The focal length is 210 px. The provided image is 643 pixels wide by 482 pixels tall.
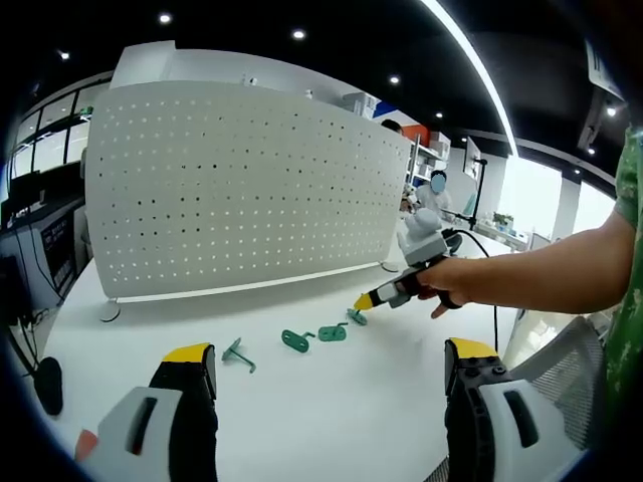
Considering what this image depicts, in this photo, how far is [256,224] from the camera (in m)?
0.361

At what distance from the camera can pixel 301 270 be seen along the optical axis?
458 millimetres

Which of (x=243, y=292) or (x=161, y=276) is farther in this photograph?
(x=243, y=292)

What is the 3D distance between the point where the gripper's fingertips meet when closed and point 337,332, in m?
0.208

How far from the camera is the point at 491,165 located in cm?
396.0

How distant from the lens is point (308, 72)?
2319 mm

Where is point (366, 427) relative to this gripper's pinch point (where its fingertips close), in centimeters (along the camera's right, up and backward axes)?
(4.6, -15.1, -4.5)

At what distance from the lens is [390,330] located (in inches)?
13.41

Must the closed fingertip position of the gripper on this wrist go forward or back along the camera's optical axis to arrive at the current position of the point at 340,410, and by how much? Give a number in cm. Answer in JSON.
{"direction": "forward", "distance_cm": 6.6}

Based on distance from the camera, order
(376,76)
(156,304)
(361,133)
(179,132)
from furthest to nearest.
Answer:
1. (376,76)
2. (361,133)
3. (156,304)
4. (179,132)

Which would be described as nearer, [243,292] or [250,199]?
[250,199]

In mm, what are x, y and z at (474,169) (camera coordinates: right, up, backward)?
(1554, 810, -1736)

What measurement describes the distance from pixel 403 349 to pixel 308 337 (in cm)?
15.3

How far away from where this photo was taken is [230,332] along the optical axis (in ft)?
0.911

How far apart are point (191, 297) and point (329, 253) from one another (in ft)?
1.019

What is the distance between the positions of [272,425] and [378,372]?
0.523 ft

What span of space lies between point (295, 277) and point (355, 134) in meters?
0.333

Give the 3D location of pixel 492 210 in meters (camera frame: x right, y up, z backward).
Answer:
(4.133, 0.892, -4.063)

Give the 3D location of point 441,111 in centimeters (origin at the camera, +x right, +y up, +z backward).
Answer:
(246.9, 289.6, -341.8)

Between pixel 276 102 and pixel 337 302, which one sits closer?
pixel 276 102

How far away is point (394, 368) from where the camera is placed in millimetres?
259

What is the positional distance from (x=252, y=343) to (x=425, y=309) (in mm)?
353

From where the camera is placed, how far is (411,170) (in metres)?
3.399

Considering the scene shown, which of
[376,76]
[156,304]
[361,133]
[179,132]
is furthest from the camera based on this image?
[376,76]

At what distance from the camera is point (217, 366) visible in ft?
0.705

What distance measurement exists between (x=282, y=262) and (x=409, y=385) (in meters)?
0.321

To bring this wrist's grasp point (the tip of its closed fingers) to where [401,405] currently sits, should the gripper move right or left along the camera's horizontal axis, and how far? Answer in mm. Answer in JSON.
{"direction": "right", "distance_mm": 95}
